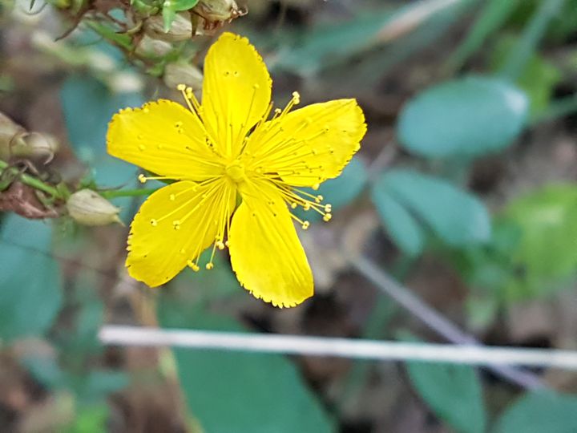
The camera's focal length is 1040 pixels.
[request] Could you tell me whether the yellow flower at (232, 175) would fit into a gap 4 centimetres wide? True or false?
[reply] True.
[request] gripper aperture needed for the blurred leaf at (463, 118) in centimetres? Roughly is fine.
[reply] 1 centimetre.
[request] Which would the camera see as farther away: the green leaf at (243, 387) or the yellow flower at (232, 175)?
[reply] The green leaf.
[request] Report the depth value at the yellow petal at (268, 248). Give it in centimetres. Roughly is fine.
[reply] 10 centimetres.
